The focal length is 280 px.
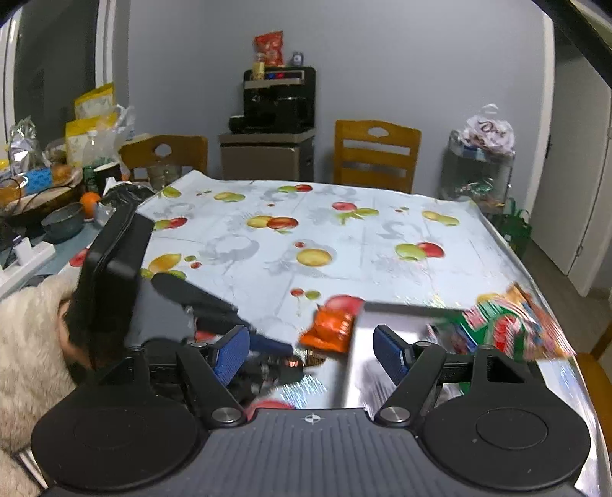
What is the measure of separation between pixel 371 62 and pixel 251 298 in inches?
55.61

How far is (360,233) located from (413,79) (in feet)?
3.898

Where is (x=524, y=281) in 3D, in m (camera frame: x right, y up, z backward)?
(0.325, -0.028, -0.349)

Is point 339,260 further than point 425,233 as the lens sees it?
No

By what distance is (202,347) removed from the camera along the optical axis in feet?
0.308

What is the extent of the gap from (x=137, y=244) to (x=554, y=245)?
9.394ft

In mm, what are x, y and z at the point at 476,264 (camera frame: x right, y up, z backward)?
(278, -2, -427)

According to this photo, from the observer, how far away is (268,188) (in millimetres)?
726

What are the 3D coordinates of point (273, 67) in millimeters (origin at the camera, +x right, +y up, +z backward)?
(-206, 1047, -1256)

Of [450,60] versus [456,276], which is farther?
[450,60]

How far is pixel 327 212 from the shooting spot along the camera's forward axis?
0.596 metres

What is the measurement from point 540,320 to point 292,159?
1.172 m

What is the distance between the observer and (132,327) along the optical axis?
15.5 centimetres

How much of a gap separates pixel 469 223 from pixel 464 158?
0.791 m

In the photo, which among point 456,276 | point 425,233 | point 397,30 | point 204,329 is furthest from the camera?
point 397,30

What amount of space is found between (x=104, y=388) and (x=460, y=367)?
4.21 inches

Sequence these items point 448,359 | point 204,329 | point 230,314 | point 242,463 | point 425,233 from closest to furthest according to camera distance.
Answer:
1. point 242,463
2. point 448,359
3. point 204,329
4. point 230,314
5. point 425,233

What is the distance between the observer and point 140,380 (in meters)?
0.062

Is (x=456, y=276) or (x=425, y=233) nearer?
(x=456, y=276)

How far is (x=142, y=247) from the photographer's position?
0.149 metres

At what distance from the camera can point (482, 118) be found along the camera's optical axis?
1040 mm

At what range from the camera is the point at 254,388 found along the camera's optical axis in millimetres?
191

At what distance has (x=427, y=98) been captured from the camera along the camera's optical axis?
3.967 ft
